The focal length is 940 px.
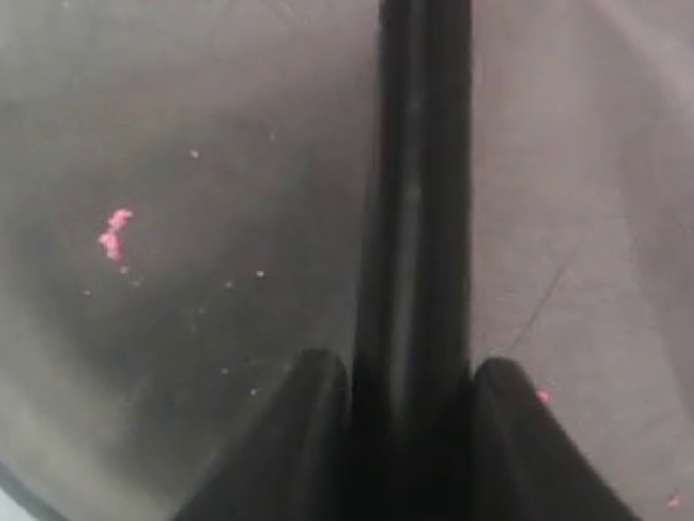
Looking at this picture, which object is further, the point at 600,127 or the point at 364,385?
the point at 600,127

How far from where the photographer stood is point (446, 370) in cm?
11.3

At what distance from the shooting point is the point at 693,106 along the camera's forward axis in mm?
175

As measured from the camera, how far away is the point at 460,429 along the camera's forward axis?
0.327 feet

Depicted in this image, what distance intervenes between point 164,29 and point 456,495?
0.116 m

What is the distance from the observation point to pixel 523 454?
3.64 inches

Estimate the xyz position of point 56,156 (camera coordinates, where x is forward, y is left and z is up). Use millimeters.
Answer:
(174, 52, 19)

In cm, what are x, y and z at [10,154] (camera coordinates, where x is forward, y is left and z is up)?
(17.3, 5.9, 1.9)

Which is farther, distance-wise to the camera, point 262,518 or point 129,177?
point 129,177

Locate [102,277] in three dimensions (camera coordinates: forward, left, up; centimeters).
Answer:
(17.4, 4.3, -0.3)

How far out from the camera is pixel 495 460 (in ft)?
0.305

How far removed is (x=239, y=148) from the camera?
175 mm

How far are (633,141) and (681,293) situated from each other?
3.0 cm

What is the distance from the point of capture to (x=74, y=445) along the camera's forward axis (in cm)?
17.4

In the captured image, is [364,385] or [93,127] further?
[93,127]

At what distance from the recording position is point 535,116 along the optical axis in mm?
174

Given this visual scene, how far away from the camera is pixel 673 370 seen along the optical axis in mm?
175

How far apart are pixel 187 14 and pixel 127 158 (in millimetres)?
28

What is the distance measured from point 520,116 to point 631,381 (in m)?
0.054

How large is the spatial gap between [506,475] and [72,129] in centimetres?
11.5

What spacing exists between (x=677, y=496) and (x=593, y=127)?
70 millimetres
